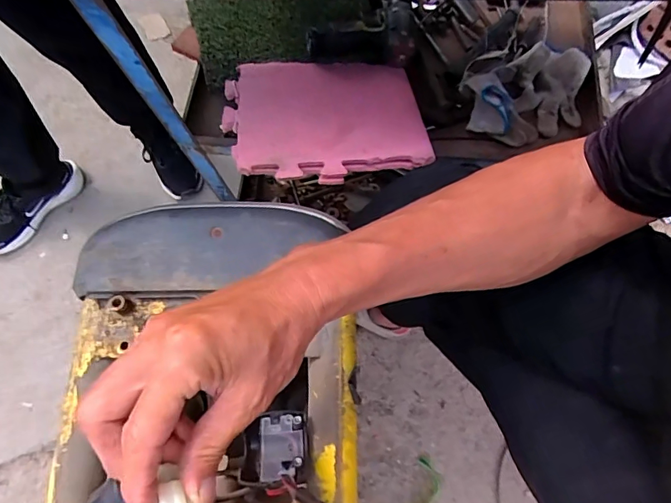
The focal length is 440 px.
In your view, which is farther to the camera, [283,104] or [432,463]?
[432,463]

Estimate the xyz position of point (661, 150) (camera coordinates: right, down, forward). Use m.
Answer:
(0.203, -0.063, 0.269)

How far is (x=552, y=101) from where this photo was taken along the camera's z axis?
26.60 inches

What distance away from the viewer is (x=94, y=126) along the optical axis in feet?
3.883

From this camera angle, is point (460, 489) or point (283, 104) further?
point (460, 489)

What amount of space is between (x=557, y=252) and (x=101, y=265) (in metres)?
0.397

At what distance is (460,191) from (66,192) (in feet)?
3.255

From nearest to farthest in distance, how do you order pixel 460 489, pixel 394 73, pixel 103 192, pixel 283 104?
pixel 283 104 < pixel 394 73 < pixel 460 489 < pixel 103 192

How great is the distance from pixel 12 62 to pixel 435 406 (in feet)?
3.950

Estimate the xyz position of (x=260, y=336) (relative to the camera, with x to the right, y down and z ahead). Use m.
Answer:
(-0.041, 0.046, 0.245)

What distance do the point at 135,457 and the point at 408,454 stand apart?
78.6 centimetres

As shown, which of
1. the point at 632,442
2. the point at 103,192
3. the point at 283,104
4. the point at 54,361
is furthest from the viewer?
the point at 103,192

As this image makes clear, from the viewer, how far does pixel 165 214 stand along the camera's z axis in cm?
43.9

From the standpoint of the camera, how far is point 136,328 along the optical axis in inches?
16.28

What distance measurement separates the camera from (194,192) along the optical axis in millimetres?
1043

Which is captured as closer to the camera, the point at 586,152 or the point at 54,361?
the point at 586,152

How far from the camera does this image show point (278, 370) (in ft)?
0.836

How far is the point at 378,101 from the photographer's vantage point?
0.661 m

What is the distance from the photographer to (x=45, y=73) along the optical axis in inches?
40.90

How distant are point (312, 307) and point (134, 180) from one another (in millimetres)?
1002

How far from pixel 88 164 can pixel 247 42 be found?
58.4 centimetres

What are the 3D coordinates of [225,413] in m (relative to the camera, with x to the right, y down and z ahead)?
(-0.060, 0.088, 0.244)

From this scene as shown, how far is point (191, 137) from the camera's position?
0.658 meters
